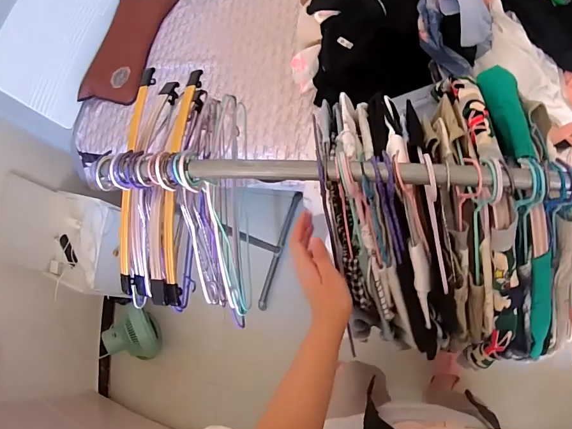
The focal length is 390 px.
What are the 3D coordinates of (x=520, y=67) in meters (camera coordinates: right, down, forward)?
(0.520, -0.346, 0.738)

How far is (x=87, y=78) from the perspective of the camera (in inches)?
47.78

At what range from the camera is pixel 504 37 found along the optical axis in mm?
741

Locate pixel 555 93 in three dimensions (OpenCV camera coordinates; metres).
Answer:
(0.625, -0.298, 0.740)

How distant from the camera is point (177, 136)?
2.069 ft

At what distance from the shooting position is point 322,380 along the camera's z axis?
44.6cm

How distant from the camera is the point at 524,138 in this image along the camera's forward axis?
44.0 centimetres

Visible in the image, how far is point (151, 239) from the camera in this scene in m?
0.593

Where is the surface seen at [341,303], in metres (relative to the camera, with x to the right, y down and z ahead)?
(0.066, 0.111, 0.477)

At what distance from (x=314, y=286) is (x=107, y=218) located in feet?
3.298

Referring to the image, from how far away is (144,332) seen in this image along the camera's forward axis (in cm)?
130.0

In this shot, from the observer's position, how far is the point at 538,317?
0.447 m

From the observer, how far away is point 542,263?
42.8cm

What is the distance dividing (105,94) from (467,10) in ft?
3.714
